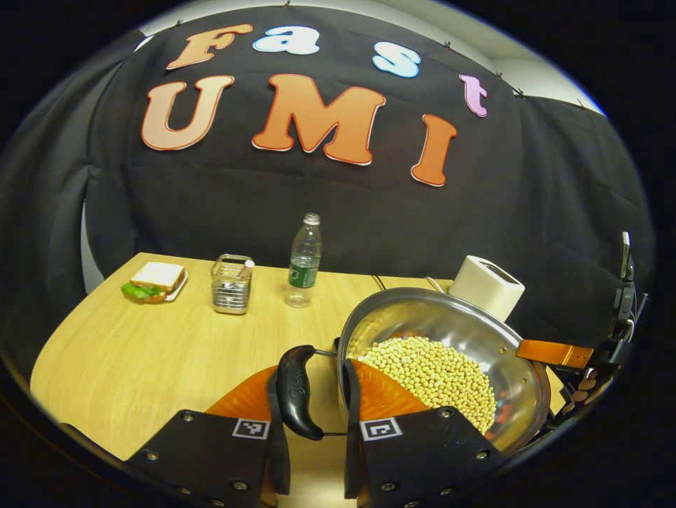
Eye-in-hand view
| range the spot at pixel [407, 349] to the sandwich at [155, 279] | 48 cm |
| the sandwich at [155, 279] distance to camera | 35 cm |
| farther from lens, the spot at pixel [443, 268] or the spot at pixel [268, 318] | the spot at pixel [443, 268] |
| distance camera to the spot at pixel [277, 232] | 68 cm |
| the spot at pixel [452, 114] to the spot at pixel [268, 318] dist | 91 cm |
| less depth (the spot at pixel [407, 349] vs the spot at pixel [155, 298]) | the spot at pixel [407, 349] |
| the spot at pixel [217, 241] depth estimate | 66 cm |
